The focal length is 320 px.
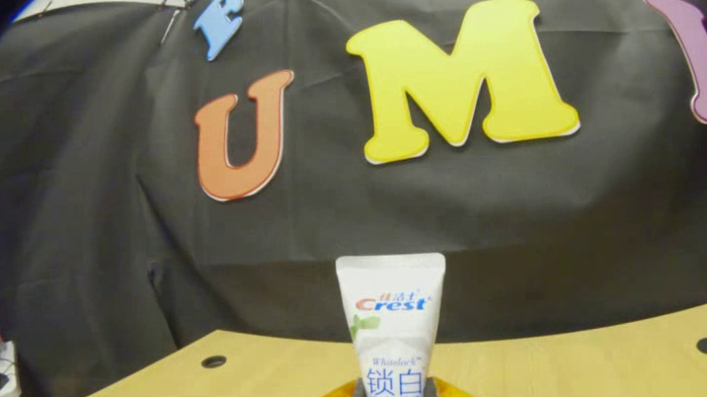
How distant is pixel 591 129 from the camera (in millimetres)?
370

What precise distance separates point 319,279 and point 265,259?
14.4 centimetres

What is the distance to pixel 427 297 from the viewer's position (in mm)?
103

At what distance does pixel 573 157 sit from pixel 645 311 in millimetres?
336

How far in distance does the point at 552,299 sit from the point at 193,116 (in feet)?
3.377

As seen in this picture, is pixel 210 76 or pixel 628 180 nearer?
pixel 628 180

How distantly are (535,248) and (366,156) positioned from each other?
338mm

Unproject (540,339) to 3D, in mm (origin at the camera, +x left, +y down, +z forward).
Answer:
(-307, 261, 409)

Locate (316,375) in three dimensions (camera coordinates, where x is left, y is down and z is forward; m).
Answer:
(0.073, 0.325, 0.444)

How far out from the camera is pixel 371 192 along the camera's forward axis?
21.91 inches

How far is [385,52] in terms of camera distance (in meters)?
0.549

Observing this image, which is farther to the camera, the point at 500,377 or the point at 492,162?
the point at 492,162

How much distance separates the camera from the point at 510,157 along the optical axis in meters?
0.447

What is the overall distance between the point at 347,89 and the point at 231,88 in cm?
37.3

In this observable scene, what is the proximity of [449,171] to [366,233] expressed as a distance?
0.188 m

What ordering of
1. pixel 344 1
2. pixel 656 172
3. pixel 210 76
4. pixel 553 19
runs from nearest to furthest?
1. pixel 656 172
2. pixel 553 19
3. pixel 344 1
4. pixel 210 76

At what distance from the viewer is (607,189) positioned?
35.8 centimetres

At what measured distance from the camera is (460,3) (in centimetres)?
47.6

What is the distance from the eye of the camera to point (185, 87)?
2.867 ft

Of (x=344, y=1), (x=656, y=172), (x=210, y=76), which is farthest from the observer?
(x=210, y=76)

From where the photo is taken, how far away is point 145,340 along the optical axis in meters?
0.821

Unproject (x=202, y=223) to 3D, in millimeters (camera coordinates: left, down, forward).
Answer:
(404, 62, 775)

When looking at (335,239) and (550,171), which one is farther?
(335,239)
